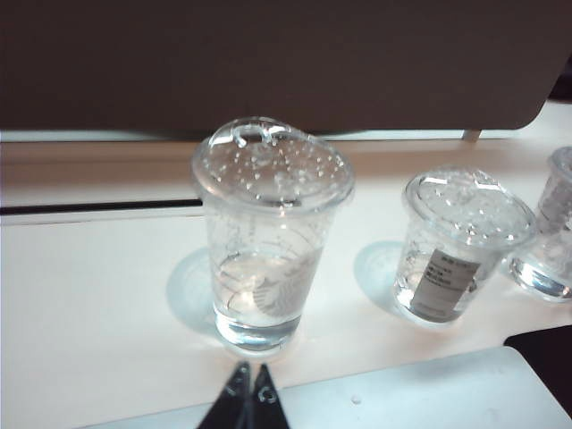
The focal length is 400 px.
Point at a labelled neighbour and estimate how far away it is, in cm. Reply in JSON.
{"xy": [460, 246], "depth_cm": 27.7}
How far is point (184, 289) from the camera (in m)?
0.343
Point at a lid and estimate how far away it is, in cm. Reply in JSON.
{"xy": [273, 166], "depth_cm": 23.1}
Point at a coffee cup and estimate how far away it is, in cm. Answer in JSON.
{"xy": [271, 236], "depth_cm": 22.0}
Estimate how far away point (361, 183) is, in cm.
51.4
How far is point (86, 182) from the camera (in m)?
0.443
